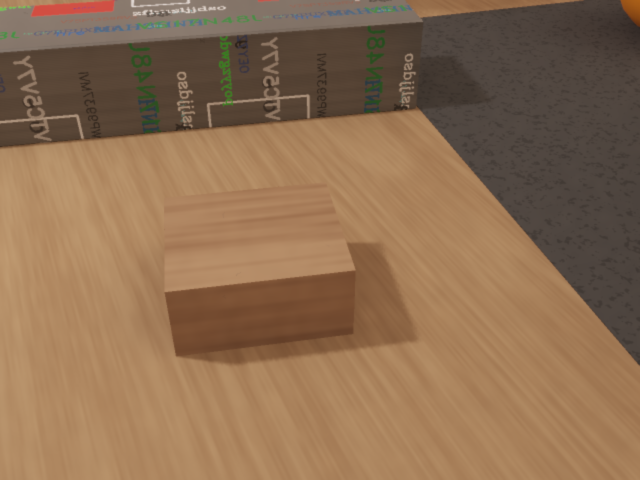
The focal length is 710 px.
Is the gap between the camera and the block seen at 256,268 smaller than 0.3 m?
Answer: yep
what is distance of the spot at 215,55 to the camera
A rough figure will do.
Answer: 0.26 m
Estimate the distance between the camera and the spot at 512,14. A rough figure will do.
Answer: 0.38 m
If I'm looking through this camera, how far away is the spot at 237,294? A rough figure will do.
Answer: 0.17 m
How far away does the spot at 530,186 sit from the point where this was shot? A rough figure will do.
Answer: 0.25 m
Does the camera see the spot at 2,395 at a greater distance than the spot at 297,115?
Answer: nope
